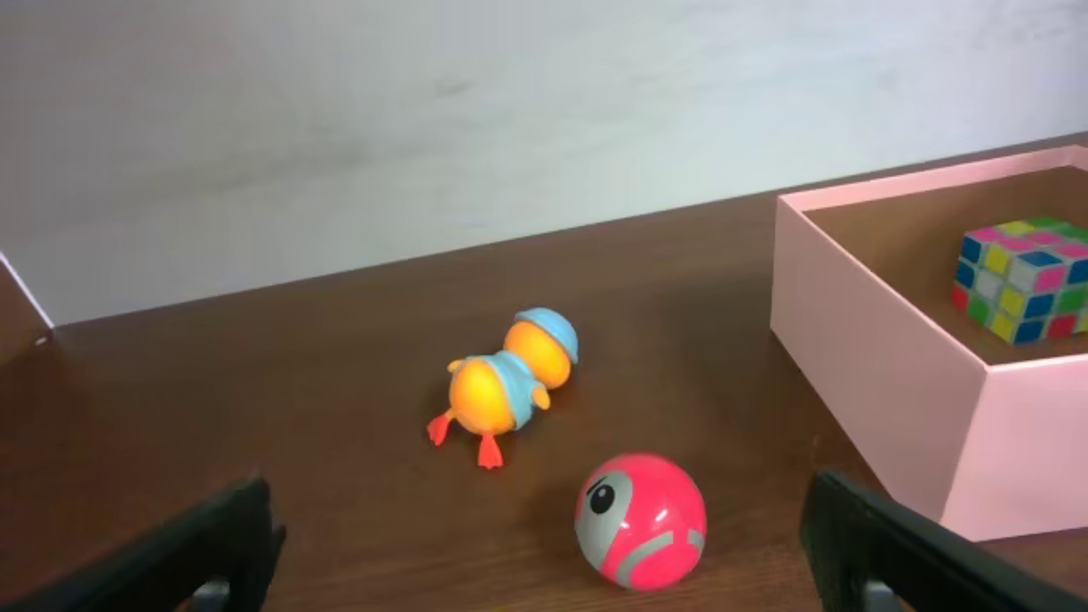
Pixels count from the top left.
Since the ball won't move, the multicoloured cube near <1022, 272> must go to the left in the image to meet it.
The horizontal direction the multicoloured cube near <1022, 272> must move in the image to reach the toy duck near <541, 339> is left.
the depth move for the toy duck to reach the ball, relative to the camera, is closer
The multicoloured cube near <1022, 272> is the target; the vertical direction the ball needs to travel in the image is up.
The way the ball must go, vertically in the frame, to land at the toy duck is up.
